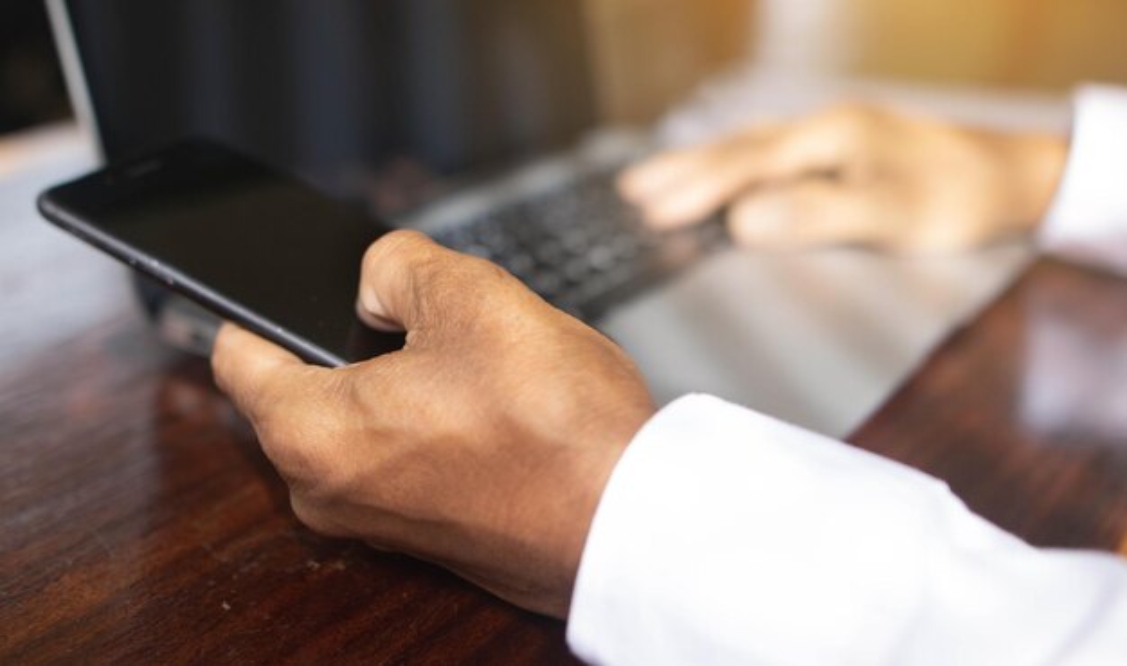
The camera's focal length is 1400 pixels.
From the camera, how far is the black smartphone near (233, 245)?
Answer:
44.4 centimeters
